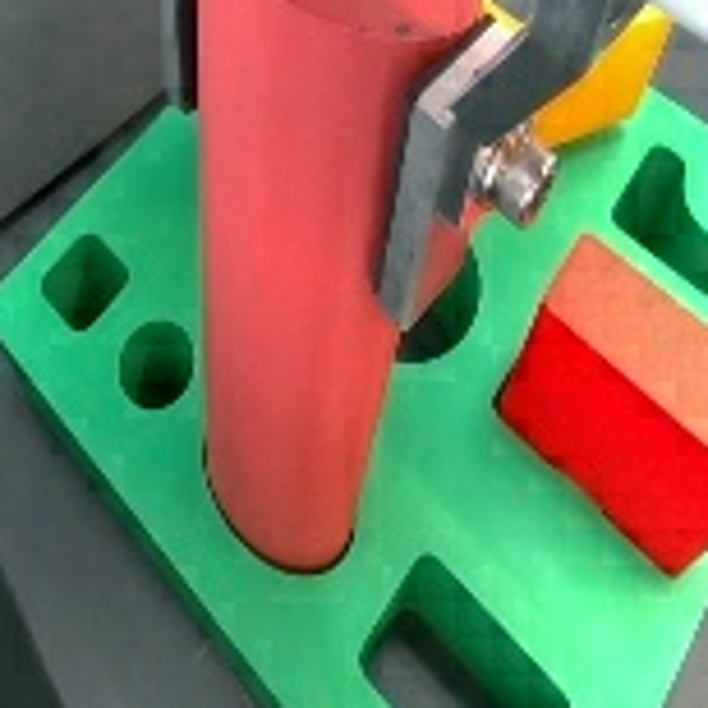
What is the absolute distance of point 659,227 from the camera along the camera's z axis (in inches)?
12.05

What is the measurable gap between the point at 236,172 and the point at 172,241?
0.129m

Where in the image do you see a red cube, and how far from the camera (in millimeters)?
(655, 402), 192 millimeters

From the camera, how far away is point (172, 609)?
0.861 feet

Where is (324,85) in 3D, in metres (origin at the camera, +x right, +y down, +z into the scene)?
(-0.005, -0.035, 0.123)

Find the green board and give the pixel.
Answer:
[282,664]

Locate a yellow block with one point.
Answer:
[599,71]

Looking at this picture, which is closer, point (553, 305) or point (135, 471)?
point (553, 305)

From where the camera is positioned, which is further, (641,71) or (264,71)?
(641,71)

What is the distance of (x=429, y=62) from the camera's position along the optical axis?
0.409ft

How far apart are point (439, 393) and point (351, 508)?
0.149 feet

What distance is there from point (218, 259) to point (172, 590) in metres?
0.135

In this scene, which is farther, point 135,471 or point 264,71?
point 135,471

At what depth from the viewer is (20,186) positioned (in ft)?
1.053

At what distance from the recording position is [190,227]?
0.267 metres

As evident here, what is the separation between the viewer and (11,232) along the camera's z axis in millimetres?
321

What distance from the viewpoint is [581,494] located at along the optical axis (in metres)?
0.236

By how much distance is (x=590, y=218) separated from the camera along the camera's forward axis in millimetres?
276

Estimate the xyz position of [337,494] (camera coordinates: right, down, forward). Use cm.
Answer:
(-0.5, 3.0, 21.1)

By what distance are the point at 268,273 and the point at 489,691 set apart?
155 millimetres
